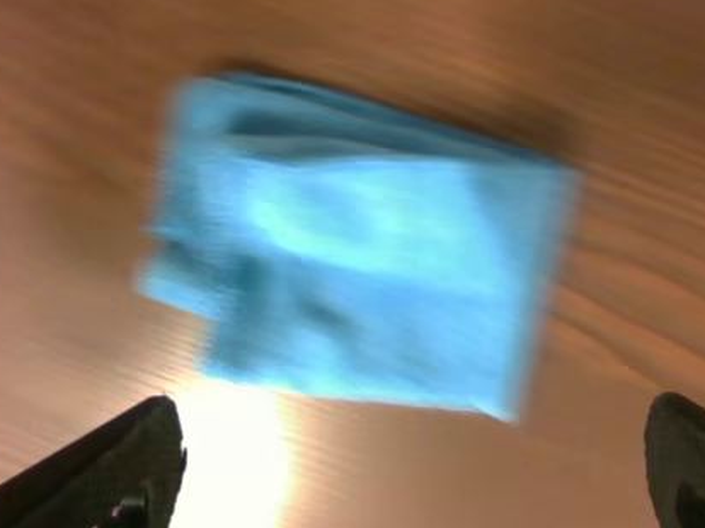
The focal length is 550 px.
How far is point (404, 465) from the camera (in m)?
0.266
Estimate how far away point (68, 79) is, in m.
0.249
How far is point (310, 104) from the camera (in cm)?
24.1
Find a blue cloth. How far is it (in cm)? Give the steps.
Location: (360, 227)
Opposite edges: (321, 396), (383, 107)
Size in pixels = sqrt((383 - 321)^2 + (396 - 107)^2) = 296 px
True size: about 12.7 cm
Distance from the camera = focal length * true size / size in pixels = 550 * 12.7 / 296 = 23.6 cm
